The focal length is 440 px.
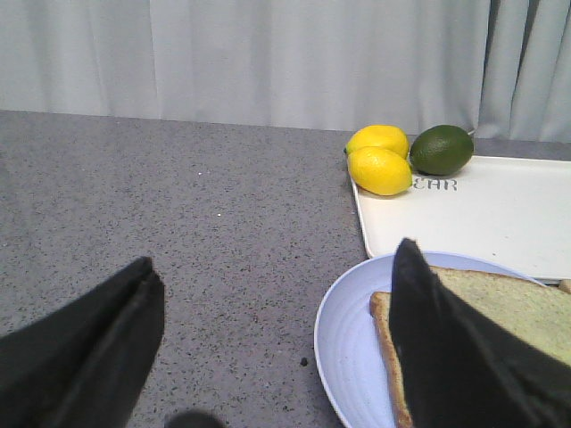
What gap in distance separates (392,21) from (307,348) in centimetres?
48.4

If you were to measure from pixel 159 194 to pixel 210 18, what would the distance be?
0.275 metres

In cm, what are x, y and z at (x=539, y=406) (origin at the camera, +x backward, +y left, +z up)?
(-6.4, -3.6, -3.0)

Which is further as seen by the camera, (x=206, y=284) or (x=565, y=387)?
(x=206, y=284)

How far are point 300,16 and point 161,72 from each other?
221 mm

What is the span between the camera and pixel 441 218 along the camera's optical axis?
49.9 centimetres

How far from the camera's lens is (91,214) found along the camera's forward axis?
47.8cm

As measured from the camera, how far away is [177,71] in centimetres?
66.4

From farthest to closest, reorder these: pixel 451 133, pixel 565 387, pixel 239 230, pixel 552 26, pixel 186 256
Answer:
1. pixel 552 26
2. pixel 451 133
3. pixel 239 230
4. pixel 186 256
5. pixel 565 387

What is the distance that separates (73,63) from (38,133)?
118mm

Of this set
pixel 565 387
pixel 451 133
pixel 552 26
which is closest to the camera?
pixel 565 387

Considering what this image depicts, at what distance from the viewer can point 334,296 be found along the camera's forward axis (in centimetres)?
35.1

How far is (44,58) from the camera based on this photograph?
0.671 metres

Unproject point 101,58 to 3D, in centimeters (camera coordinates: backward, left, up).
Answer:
(-66.1, 27.5, 20.5)

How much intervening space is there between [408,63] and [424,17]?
2.57 inches

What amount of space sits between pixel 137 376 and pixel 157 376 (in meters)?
0.243

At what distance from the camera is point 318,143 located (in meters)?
0.666

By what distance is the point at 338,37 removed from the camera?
640 mm

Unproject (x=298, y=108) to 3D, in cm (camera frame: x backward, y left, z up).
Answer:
(-69.3, -2.0, 13.9)

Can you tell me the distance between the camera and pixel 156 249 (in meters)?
0.432

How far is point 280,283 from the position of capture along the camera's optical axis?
39.8 cm

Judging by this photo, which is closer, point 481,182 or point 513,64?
point 481,182

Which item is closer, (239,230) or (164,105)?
(239,230)
